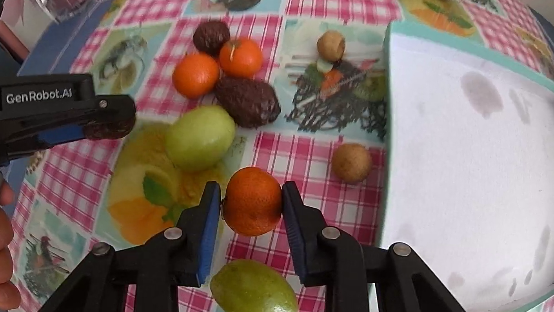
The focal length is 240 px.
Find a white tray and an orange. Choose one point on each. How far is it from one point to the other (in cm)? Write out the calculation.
White tray: at (446, 109), depth ≈ 14.7 cm
Orange: at (252, 203), depth ≈ 11.0 cm
Offset in the image plane ≈ 16.8 cm
Depth offset = 14.7 - 11.0 = 3.7 cm
Straight-line distance = √(offset in the image plane² + depth offset²) = √(16.8² + 3.7²) = 17.2 cm
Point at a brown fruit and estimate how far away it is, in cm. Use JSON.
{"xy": [352, 164], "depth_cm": 13.3}
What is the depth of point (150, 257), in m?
0.062
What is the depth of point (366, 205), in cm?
14.0
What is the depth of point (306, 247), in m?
0.071
